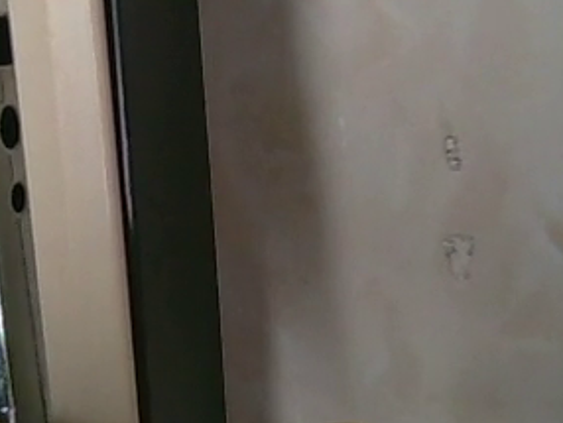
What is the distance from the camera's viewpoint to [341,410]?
127 millimetres

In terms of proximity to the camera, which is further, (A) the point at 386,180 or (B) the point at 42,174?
(A) the point at 386,180

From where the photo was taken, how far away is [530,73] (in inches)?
4.41

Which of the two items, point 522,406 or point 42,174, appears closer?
point 42,174

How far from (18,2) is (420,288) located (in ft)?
0.238

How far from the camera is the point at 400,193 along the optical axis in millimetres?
118

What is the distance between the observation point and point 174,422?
0.100 metres

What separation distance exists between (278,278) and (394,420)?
0.095ft

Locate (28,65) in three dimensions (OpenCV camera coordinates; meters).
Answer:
(-0.028, -0.016, 0.082)

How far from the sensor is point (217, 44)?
4.49 inches

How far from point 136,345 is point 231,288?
0.036 m

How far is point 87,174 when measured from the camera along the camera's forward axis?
8.4cm

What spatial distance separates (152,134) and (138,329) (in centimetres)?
2.3

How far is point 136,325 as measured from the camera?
8.9 centimetres

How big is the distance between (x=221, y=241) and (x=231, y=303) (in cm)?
1.0

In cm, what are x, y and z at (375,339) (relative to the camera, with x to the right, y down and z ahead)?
(1.4, 2.0, 12.4)

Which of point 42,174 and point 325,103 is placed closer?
point 42,174

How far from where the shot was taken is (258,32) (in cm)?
11.3

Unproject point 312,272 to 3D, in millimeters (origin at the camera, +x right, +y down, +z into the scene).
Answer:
(4, 9, 122)

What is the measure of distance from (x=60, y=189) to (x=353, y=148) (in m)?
0.048

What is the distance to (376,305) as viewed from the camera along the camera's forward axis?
12.2cm
